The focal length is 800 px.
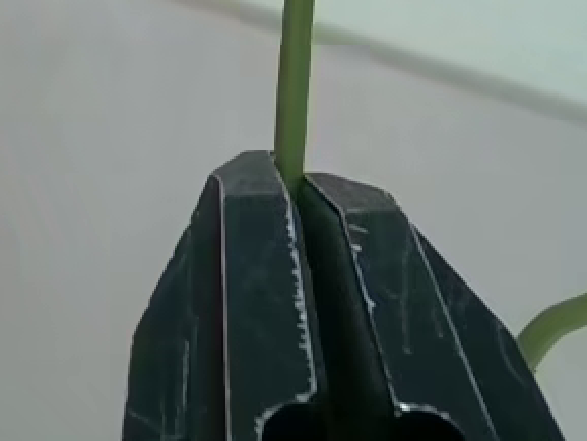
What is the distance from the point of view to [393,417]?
6.2 centimetres

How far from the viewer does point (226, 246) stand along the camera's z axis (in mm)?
72

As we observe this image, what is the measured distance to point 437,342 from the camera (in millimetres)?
67

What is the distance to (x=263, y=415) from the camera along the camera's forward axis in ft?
0.195

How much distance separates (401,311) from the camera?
0.068m

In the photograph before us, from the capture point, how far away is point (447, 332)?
68 millimetres

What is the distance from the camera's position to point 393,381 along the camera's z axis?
2.47 inches

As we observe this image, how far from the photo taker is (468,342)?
0.068 m
